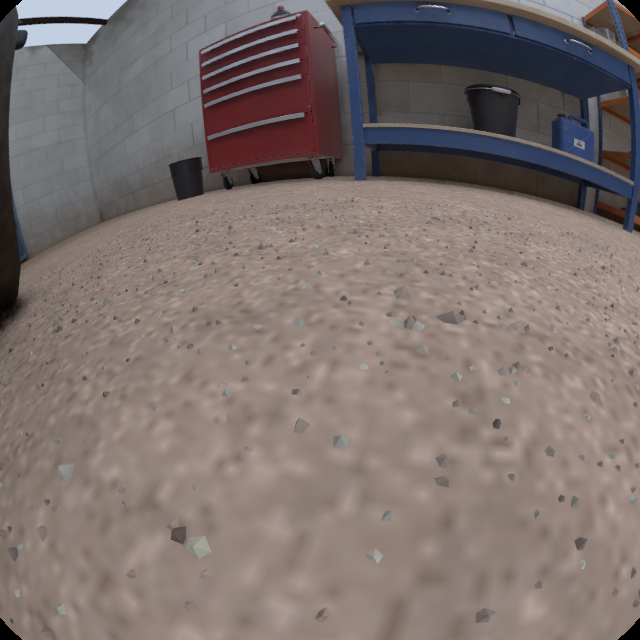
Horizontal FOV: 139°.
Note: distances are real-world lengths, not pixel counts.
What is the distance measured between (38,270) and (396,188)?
3.452 ft

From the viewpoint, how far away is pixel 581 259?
168 millimetres

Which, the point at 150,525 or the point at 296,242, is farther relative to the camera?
the point at 296,242

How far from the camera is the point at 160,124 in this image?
5.209 ft

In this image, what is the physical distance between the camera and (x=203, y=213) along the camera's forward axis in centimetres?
48.7

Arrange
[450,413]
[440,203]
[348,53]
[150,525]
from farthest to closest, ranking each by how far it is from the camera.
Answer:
1. [348,53]
2. [440,203]
3. [450,413]
4. [150,525]

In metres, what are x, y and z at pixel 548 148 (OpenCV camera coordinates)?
(0.900, -0.675, 0.596)

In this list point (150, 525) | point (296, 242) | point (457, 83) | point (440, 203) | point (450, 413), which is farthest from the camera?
point (457, 83)

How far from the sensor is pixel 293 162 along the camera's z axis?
154.2 cm

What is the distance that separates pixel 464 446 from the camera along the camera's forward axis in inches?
2.12

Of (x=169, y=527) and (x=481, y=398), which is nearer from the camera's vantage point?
(x=169, y=527)

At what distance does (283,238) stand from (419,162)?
1.518m

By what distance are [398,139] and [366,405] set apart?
109.5 cm

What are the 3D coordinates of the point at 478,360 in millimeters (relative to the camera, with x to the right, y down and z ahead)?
(55, 14, 79)

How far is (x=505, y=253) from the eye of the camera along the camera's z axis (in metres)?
0.171

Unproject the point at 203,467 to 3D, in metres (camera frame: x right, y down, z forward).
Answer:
(-0.029, 0.037, 0.054)

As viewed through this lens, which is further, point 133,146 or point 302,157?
point 133,146

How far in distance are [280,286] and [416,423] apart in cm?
9.9

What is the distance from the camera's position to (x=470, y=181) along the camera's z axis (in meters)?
1.248

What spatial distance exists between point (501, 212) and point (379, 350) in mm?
442

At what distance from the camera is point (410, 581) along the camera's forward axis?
3.0 centimetres

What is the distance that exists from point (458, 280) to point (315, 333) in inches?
3.50

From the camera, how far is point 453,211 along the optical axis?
0.324 m
